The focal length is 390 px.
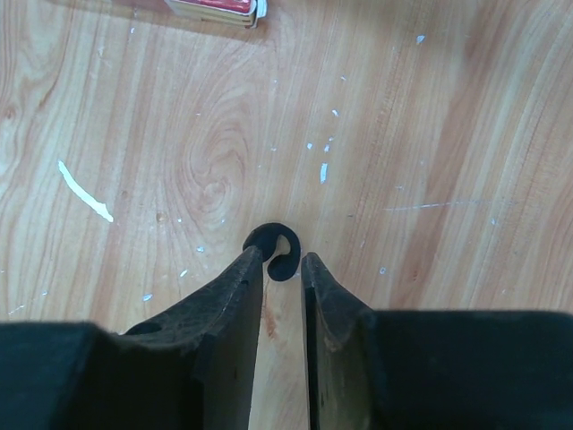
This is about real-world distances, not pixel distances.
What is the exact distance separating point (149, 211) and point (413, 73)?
0.13m

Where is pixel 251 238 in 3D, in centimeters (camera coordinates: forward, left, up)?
(17.4, 1.6, -1.1)

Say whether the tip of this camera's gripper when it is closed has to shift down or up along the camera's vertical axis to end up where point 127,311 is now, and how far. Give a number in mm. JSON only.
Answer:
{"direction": "down", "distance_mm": 28}

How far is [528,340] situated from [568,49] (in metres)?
0.19

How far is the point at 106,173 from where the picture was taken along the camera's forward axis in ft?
0.56

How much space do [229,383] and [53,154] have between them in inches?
5.41

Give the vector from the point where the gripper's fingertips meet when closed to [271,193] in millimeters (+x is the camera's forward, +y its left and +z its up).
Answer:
(23, 4, 27)

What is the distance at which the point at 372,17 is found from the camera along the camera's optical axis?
6.29 inches

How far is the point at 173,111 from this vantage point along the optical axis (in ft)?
0.54

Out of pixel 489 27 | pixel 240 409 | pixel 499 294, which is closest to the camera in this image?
pixel 240 409

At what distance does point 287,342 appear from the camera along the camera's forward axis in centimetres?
18.6

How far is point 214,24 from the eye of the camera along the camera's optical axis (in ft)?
0.52

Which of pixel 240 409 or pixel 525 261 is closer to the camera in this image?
pixel 240 409

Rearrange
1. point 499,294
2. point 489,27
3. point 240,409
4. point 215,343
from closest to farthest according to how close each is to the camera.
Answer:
point 215,343
point 240,409
point 489,27
point 499,294

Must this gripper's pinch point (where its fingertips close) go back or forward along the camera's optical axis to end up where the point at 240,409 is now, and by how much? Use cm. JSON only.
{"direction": "back", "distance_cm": 4.7}

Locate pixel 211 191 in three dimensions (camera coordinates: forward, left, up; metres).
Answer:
(0.172, 0.033, 0.011)

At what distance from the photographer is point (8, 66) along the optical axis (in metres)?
0.16

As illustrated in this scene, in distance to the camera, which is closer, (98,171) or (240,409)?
(240,409)

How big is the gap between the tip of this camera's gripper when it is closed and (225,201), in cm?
4.2

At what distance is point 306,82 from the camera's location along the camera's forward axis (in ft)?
0.54

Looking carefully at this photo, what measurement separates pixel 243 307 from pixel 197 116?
9.5 cm

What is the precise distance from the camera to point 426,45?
0.16m

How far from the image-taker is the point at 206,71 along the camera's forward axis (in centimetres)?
16.3

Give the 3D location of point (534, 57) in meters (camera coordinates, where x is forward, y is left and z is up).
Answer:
(0.163, -0.108, 0.069)

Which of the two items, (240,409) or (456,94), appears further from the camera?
(456,94)

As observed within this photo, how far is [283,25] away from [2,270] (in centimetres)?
16.7
